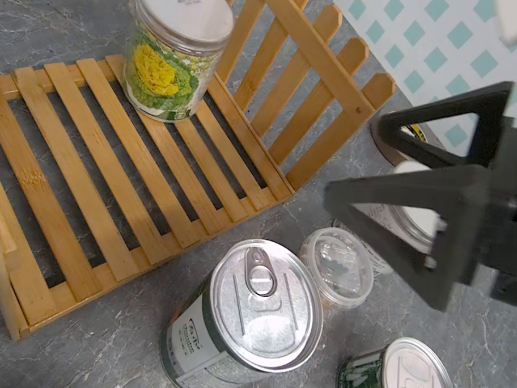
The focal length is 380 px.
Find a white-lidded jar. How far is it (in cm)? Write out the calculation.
Pixel: (182, 18)
Opposite edges: (131, 27), (216, 64)
Apparent size = sqrt((216 - 131)^2 + (64 - 27)^2) = 93 px
True size: about 7.6 cm
Depth = focal length * true size / apparent size = 380 * 7.6 / 93 = 31.1 cm
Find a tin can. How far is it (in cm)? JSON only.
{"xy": [390, 379], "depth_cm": 30.6}
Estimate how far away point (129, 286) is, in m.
0.318
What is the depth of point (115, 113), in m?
0.366
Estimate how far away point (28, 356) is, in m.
0.267
